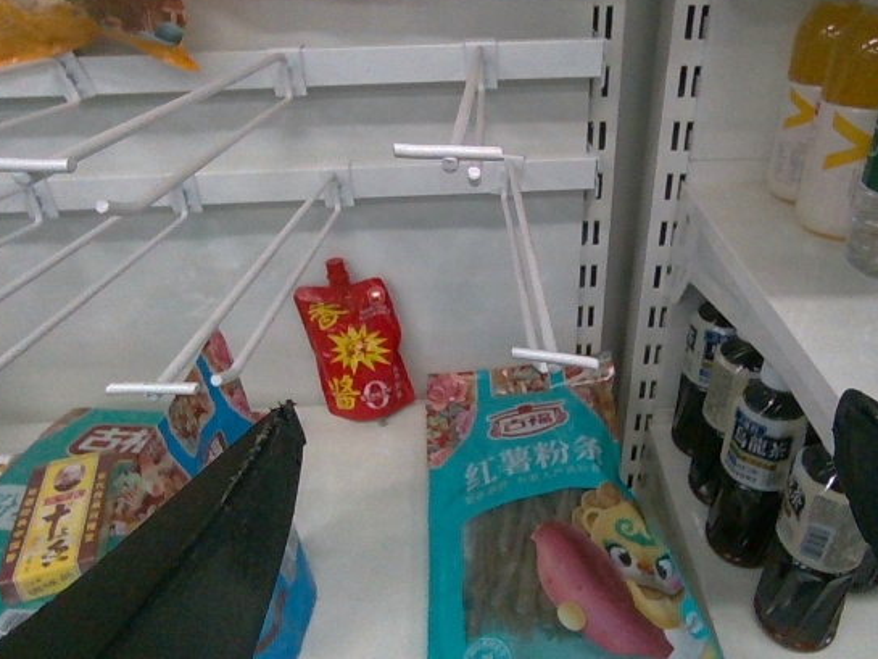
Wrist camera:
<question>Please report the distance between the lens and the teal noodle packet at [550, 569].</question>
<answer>Looks like 46.6 cm.</answer>
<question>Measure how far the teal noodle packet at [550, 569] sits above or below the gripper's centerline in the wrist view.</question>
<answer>About 34.1 cm down.</answer>
